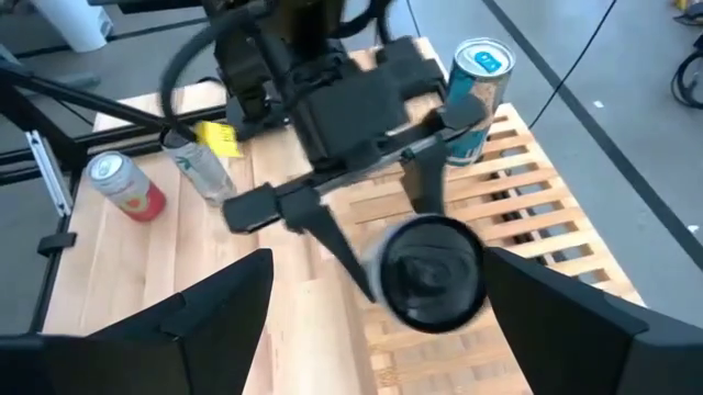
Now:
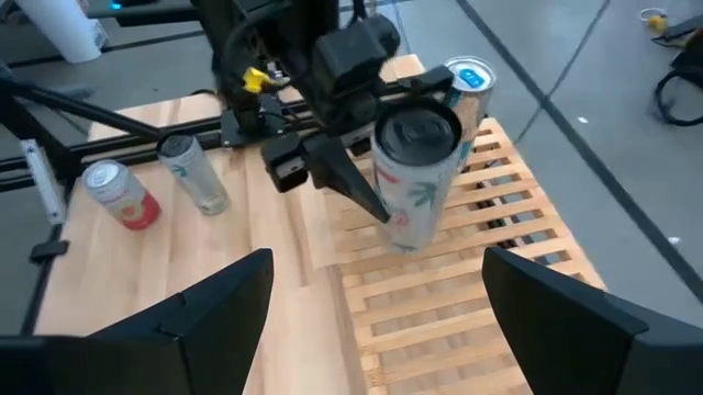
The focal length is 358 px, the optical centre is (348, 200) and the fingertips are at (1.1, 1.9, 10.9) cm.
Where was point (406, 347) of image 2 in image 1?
[419, 345]
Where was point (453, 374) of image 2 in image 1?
[468, 374]
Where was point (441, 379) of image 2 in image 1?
[455, 379]
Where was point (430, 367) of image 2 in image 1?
[443, 366]
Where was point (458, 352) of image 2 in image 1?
[472, 351]
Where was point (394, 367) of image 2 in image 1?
[406, 366]
